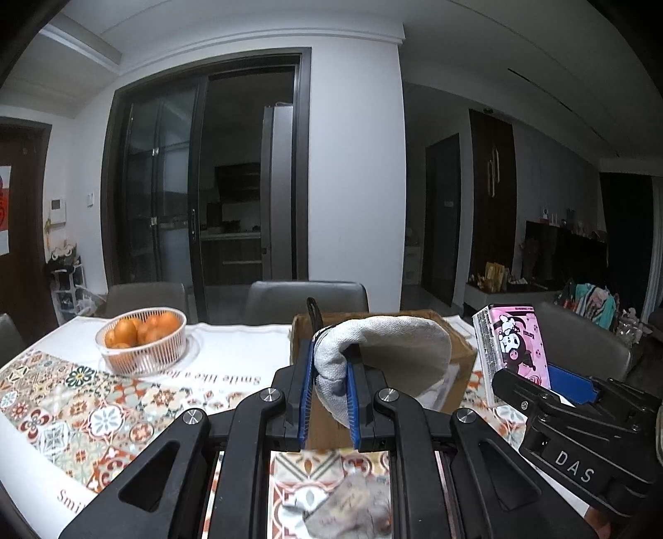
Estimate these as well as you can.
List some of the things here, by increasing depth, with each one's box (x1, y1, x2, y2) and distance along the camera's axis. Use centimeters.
1. pink cartoon box: [473, 305, 550, 407], 13.9 cm
2. cardboard box: [291, 310, 477, 450], 28.5 cm
3. white plastic basket: [95, 307, 186, 376], 43.1 cm
4. orange fruit: [114, 319, 137, 347], 44.5 cm
5. orange fruit: [145, 327, 168, 344], 47.9 cm
6. orange fruit: [137, 323, 150, 345], 49.6 cm
7. orange fruit: [159, 311, 181, 335], 52.8 cm
8. gray leather chair: [103, 282, 189, 318], 66.5 cm
9. gray leather chair: [244, 281, 368, 325], 74.0 cm
10. refrigerator: [260, 103, 294, 280], 154.8 cm

